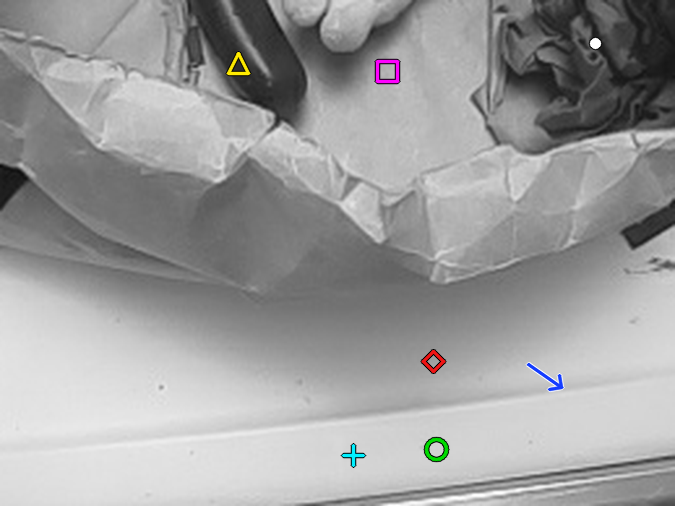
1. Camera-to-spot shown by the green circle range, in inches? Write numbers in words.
Twelve inches
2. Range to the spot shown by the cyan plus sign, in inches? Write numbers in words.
Twelve inches
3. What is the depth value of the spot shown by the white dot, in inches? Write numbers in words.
Eleven inches
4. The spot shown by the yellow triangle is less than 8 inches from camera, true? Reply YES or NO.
NO
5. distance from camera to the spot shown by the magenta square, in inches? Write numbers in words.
Twelve inches
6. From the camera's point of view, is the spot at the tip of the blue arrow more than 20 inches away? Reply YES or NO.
NO
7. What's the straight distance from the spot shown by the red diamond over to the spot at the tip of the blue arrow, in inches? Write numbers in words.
Two inches
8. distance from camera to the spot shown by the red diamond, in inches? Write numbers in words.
Twelve inches
